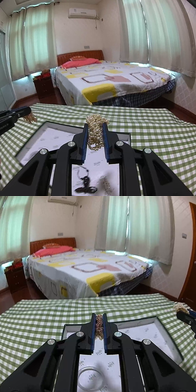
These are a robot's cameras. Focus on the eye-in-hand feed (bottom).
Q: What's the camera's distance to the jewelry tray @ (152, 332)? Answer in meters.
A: Approximately 0.27 metres
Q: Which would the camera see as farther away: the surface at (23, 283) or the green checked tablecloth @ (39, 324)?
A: The surface at (23, 283)
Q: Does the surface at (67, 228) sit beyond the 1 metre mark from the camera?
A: Yes
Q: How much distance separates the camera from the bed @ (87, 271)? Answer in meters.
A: Approximately 0.59 metres
